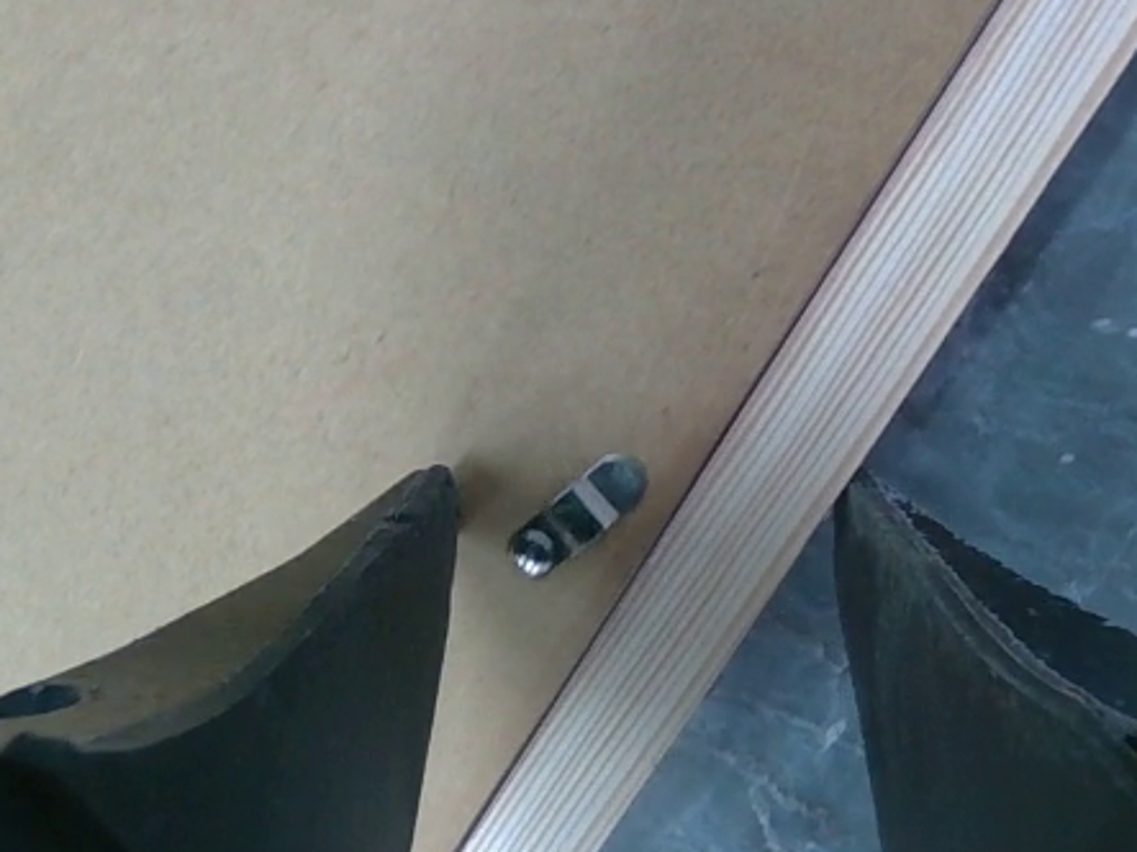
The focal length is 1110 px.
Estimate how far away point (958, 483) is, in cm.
15.5
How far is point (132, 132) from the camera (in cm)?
15.8
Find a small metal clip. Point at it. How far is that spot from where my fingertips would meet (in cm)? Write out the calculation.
Where the fingertips would meet: pixel (643, 488), depth ≈ 14.9 cm
Small metal clip: pixel (591, 504), depth ≈ 15.5 cm
Ahead = object depth - fingertip depth = 15.5 - 14.9 = 0.6 cm
Right of the fingertips ≈ -0.7 cm
Down from the fingertips ≈ 0.3 cm
Distance = sqrt(ahead^2 + right^2 + down^2) = sqrt(0.6^2 + (-0.7)^2 + 0.3^2) = 1.0 cm
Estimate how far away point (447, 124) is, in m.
0.153
